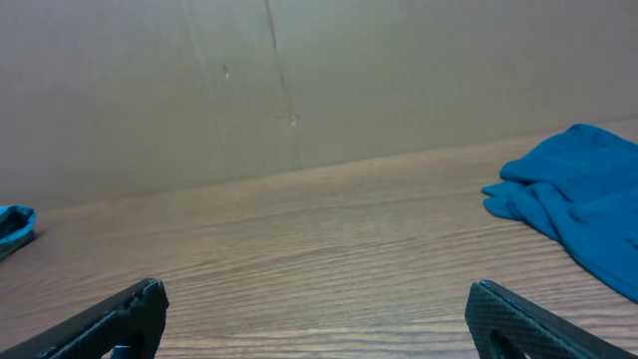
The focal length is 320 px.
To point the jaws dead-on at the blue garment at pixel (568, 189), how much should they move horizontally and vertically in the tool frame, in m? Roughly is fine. 0.30 m to the right; 0.10 m down.
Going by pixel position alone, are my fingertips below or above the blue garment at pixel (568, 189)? Below.
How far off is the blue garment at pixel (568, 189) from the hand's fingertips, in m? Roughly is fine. 0.42 m.
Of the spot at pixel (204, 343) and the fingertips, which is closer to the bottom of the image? The spot at pixel (204, 343).
